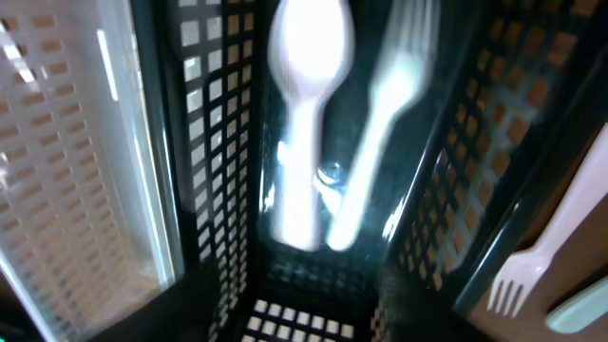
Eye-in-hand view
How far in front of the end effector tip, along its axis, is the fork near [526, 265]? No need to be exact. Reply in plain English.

I'd say 0.08m.

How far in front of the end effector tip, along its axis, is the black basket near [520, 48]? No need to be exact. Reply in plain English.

I'd say 0.04m.

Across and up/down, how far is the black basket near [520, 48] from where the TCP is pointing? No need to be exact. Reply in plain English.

Correction is 0.08m right and 0.07m up.

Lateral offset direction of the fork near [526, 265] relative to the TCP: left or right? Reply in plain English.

That's right.

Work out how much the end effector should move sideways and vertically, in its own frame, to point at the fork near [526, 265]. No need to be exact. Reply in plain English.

Shift 0.14m right and 0.07m down.

